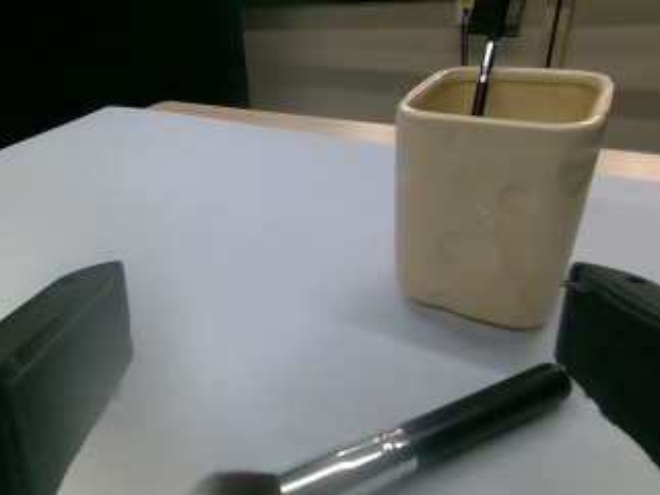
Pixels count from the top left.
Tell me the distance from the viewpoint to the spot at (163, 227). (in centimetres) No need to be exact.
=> Close to 34 centimetres.
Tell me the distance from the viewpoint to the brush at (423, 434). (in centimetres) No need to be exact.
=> Close to 17 centimetres.
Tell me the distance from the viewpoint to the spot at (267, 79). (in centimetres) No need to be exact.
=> Close to 171 centimetres.
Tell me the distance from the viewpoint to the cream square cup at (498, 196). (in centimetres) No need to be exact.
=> Close to 19 centimetres.
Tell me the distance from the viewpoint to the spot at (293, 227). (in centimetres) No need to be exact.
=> Close to 33 centimetres.
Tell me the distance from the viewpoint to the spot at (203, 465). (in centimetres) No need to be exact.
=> Close to 18 centimetres.
